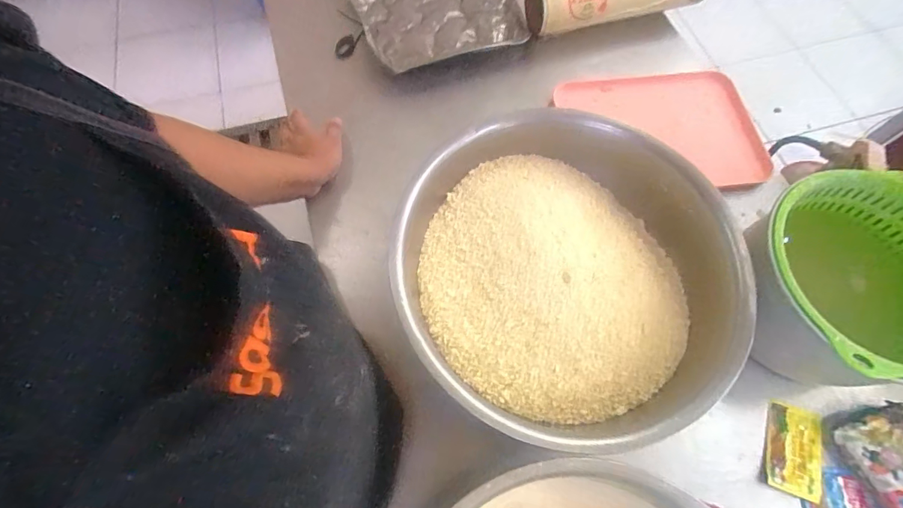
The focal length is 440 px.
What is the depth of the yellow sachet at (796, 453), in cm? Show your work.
Edges: (797, 406), (793, 497)
True size ~ 10.6 cm
Size in pixels = sqrt((797 - 793)**2 + (497 - 406)**2) = 91 px
Distance = focal length * true size / size in pixels = 440 * 10.6 / 91 = 51.3 cm
